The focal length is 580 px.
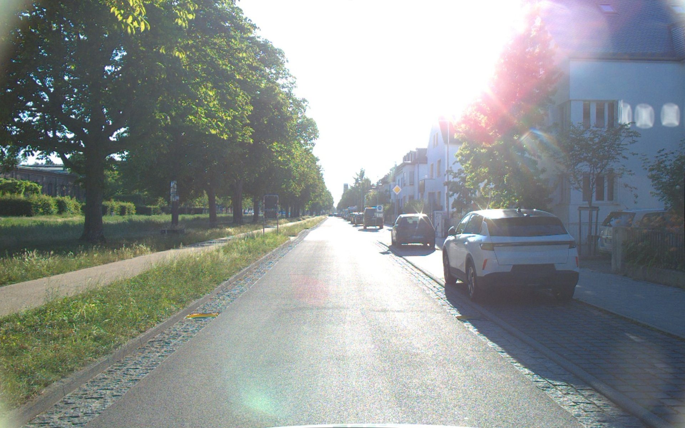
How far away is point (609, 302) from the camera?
9918 mm

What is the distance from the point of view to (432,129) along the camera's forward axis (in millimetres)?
59430

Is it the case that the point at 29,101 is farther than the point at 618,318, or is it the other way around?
the point at 29,101

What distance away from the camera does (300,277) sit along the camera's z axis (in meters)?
14.1

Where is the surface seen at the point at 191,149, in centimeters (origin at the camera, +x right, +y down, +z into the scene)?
(-827, -304, 3035)

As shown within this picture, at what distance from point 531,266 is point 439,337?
337cm

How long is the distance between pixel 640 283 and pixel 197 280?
30.5 feet

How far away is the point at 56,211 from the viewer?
64637mm

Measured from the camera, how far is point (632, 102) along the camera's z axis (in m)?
24.0

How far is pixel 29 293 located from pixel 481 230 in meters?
7.97

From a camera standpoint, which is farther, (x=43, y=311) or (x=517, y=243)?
(x=517, y=243)

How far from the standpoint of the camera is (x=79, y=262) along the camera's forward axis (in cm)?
1398

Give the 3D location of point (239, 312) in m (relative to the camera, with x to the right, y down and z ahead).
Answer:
(-1.76, 1.59, 9.39)

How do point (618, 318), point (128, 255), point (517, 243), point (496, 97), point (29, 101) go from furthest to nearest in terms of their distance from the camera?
point (496, 97) > point (29, 101) > point (128, 255) > point (517, 243) > point (618, 318)

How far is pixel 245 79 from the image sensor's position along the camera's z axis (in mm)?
20000

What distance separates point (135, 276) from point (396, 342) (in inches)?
284

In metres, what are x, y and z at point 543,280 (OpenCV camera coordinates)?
(3.37, 1.15, 9.92)

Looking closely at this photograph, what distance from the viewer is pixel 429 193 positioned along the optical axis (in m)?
58.0

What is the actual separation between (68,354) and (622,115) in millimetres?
23535

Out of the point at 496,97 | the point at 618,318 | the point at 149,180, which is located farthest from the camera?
the point at 149,180

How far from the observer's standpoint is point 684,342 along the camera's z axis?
23.1 ft

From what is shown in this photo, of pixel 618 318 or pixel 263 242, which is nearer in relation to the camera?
pixel 618 318

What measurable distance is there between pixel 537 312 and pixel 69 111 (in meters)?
18.9
